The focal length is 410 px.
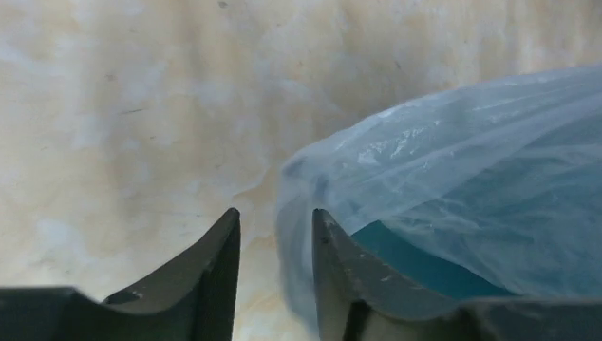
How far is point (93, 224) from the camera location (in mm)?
164

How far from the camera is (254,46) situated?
0.670ft

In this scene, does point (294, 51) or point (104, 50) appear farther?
point (294, 51)

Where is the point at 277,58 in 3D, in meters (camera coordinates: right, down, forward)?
(-0.012, -0.058, 0.213)

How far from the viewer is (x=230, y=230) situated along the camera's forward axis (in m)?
0.120

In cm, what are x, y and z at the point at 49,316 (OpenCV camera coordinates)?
(-2.0, 1.2, 3.1)

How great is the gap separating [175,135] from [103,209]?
4.4 centimetres

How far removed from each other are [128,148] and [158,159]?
0.014 m

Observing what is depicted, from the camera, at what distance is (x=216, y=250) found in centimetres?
10.2

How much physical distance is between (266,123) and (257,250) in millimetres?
66

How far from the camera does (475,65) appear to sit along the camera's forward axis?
0.331 meters

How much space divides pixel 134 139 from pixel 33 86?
1.65 inches

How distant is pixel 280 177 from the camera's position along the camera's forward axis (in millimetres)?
220

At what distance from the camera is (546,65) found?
16.12 inches

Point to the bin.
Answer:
(399, 256)

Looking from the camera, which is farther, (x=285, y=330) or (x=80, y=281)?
(x=285, y=330)

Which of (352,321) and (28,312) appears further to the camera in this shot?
(352,321)

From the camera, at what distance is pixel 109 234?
168mm
